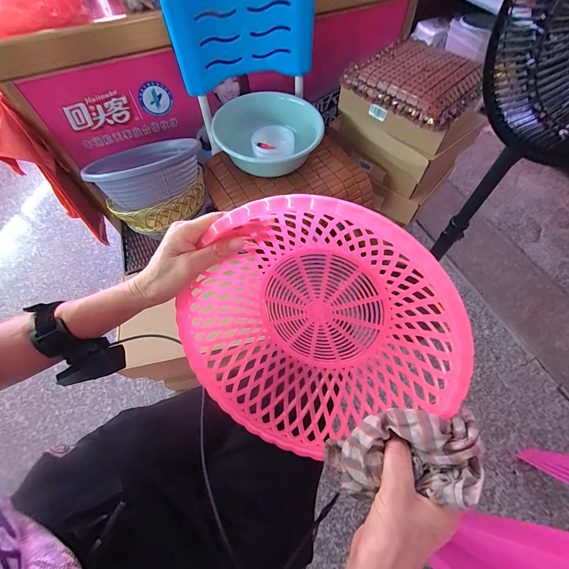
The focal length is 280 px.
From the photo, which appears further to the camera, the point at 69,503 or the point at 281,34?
the point at 281,34

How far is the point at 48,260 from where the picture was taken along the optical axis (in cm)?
110.6

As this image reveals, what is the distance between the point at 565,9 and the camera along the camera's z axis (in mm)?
269

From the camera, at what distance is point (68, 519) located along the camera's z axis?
28.2cm

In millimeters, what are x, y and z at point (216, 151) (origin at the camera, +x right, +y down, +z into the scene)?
(-196, -385, 826)

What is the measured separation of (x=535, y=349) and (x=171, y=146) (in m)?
1.251

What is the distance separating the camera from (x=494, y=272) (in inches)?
39.71

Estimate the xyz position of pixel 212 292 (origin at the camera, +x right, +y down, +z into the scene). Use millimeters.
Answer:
(-91, 10, 360)

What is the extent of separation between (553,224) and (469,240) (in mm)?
346

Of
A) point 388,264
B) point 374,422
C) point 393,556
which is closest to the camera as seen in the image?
point 393,556

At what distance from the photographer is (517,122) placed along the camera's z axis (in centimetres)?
35.3

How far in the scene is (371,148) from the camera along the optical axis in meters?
0.818

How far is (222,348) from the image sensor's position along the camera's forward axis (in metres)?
0.389

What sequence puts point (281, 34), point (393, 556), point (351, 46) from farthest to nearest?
1. point (351, 46)
2. point (281, 34)
3. point (393, 556)

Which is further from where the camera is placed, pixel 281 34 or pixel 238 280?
pixel 281 34

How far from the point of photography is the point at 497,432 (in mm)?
797

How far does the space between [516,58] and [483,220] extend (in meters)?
0.959

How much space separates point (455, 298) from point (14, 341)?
16.49 inches

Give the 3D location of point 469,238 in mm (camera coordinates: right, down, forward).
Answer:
(700, -175, 1075)

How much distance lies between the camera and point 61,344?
0.299 metres

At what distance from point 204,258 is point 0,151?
2.436 feet

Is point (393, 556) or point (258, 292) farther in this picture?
point (258, 292)

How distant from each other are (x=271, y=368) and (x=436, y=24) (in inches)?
75.01
